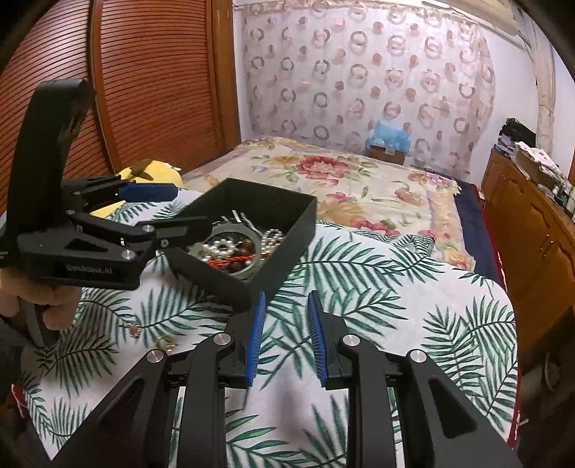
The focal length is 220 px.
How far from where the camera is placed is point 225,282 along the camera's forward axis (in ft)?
0.550

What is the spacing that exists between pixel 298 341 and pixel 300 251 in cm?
9.4

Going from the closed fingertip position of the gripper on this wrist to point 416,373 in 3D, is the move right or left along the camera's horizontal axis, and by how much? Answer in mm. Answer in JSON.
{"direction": "right", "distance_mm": 43}

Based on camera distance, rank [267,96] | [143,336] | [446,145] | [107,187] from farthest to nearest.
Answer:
[267,96], [446,145], [143,336], [107,187]

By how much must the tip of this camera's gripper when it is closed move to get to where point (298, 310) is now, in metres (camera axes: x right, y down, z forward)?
(0.009, 0.025, 0.066)

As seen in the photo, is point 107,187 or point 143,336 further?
point 143,336

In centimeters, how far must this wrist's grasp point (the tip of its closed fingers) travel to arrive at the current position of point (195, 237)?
7.6

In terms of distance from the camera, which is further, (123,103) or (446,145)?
(446,145)

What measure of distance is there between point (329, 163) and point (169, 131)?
84.9 cm

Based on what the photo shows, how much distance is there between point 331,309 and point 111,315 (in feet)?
0.799

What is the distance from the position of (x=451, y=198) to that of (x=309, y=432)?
1.177m

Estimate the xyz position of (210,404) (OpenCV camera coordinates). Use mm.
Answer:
(-21, 45, 47)

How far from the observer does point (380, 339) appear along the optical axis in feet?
0.551

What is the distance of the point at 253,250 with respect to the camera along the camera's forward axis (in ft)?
0.736

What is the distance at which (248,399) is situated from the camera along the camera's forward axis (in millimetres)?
136

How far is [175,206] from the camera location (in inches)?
13.38

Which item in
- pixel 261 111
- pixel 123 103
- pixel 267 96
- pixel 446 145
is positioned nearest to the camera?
pixel 123 103

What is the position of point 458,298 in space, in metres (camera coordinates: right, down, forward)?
(0.189, 0.061, 0.185)

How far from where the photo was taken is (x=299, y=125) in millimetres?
1904

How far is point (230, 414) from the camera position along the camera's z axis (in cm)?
12.6

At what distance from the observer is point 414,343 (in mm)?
159

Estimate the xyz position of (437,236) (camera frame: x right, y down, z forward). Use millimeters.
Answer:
(552, -24, 675)

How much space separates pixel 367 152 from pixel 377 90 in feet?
1.893

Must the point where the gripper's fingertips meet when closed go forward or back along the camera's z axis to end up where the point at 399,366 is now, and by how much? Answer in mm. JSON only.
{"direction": "back", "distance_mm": 63}

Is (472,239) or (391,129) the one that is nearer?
(472,239)

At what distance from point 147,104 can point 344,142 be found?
1.652 m

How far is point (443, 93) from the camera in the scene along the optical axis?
44.54 inches
